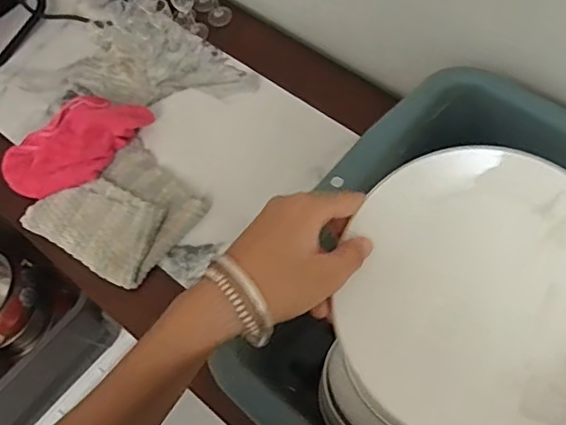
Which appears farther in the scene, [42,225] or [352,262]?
[42,225]

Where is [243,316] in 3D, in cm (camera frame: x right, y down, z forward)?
(-2.0, 5.6, 30.6)

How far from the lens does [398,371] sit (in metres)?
0.350

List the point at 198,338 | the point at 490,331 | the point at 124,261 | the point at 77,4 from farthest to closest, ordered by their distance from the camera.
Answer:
the point at 77,4 > the point at 124,261 > the point at 490,331 > the point at 198,338

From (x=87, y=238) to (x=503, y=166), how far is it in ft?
1.614

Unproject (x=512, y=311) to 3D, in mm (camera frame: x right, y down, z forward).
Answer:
(145, 62, 343)

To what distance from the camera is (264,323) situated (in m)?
0.308

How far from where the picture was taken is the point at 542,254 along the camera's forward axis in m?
0.343

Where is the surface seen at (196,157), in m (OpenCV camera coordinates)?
(-0.108, -0.071, 0.728)

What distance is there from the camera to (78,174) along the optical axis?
0.715 meters

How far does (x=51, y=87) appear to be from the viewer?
2.711 ft

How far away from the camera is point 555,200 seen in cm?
34.2

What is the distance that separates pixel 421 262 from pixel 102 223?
0.440 m

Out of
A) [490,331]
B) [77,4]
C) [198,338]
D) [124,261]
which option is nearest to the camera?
[198,338]

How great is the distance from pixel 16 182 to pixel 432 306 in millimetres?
564

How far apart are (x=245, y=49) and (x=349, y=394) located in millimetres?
568

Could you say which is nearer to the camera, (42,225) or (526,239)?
(526,239)

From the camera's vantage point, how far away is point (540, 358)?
332 millimetres

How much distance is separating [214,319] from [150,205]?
1.333ft

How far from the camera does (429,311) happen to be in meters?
0.356

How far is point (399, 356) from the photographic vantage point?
353mm

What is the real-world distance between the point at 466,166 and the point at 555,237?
0.237ft

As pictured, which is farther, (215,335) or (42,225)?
(42,225)
